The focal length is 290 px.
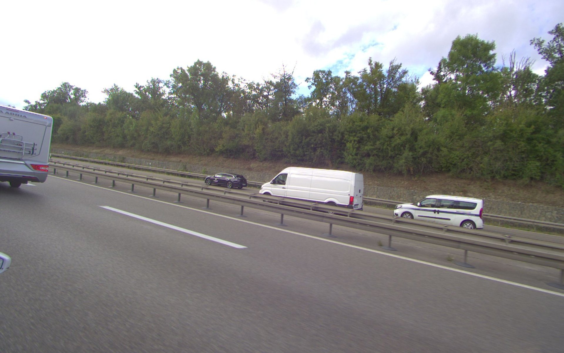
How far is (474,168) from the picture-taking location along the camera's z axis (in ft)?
81.8

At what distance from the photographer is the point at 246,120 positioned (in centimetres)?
3868

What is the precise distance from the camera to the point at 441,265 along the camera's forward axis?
758 cm

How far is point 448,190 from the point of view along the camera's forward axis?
79.2 feet

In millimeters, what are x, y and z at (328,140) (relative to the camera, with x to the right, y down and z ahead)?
(4925, -4636, 31532)

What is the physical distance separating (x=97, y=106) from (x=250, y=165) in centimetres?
5309

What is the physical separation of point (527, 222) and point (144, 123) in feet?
168

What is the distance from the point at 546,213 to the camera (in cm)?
2045

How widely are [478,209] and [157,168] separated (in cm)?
3898

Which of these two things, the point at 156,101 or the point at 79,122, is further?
the point at 79,122

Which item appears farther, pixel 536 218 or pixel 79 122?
pixel 79 122

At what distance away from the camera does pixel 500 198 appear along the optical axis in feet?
72.4

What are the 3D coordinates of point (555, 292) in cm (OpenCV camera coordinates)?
(592, 226, 629)

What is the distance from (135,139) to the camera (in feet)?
167

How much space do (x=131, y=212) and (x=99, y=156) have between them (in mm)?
51456

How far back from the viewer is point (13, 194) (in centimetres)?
942

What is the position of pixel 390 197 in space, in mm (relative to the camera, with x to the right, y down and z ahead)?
(9637, 1136, 25993)

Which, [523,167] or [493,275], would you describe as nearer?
[493,275]

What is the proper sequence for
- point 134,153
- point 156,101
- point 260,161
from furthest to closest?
point 156,101
point 134,153
point 260,161

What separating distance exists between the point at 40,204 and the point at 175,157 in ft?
120

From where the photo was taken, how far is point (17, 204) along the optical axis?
797 cm

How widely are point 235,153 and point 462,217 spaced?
2822cm

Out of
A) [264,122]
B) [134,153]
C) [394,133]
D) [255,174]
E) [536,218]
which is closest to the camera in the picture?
[536,218]
